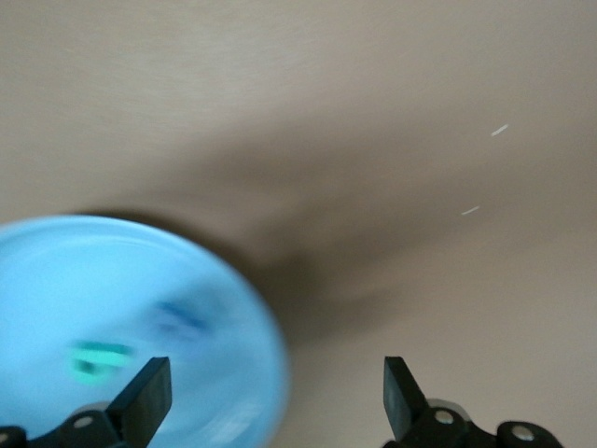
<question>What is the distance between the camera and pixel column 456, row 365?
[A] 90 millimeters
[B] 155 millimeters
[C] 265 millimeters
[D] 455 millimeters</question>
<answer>[C] 265 millimeters</answer>
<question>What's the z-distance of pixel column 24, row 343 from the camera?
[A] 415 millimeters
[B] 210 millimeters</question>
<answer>[B] 210 millimeters</answer>
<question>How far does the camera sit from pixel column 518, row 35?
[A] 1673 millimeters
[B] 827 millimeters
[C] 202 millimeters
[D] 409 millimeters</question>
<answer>[C] 202 millimeters</answer>
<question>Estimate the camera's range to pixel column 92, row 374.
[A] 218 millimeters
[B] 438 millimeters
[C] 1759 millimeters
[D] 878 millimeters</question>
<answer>[A] 218 millimeters</answer>
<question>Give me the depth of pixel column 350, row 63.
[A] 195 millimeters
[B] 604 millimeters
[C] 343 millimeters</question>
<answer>[A] 195 millimeters</answer>
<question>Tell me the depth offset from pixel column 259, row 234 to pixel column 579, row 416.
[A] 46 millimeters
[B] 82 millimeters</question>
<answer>[B] 82 millimeters</answer>
